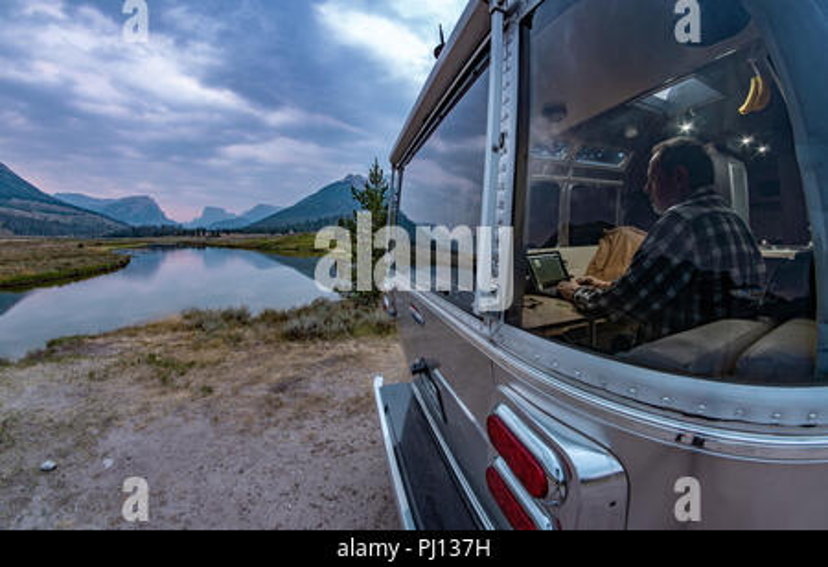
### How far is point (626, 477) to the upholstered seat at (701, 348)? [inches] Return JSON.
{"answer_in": 19.6}

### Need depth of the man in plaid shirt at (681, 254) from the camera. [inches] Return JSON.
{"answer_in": 65.8}

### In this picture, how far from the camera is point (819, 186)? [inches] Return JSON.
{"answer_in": 54.6}

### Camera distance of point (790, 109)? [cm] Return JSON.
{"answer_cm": 142.3}

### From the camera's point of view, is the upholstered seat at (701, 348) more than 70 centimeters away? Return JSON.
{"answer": true}

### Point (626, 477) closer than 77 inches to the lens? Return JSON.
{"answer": true}

